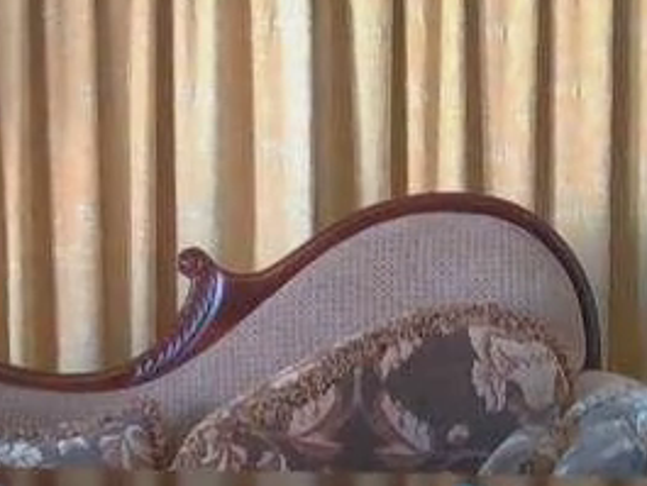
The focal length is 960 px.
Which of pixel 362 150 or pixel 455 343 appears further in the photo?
pixel 362 150

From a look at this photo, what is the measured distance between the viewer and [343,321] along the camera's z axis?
1.904m

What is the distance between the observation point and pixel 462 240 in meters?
1.958

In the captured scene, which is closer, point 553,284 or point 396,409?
point 396,409

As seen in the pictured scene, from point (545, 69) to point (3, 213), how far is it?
147.0 cm

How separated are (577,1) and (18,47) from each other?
145.3 cm

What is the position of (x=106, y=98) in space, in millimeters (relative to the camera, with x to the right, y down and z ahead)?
(-577, -382, 2499)

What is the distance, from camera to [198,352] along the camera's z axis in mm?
1976

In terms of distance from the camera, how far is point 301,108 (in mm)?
2462

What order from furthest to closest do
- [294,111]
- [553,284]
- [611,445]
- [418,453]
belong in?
[294,111]
[553,284]
[418,453]
[611,445]

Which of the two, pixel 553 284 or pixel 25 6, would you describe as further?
pixel 25 6

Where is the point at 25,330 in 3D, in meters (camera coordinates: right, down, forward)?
(-0.808, 0.239, 2.511)

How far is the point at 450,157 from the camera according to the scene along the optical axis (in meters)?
2.564

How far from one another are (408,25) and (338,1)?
194mm

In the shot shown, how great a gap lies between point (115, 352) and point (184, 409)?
25.83 inches

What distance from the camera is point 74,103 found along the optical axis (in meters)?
2.495

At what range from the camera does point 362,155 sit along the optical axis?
2.545 m

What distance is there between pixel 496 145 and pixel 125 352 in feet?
3.643

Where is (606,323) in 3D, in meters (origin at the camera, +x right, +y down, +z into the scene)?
(0.714, 0.210, 2.560)

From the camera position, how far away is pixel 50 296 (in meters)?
2.524

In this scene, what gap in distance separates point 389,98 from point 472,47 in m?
0.247

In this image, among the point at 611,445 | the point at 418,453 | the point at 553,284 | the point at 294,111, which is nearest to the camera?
the point at 611,445

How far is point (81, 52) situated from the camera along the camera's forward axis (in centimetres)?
249.5
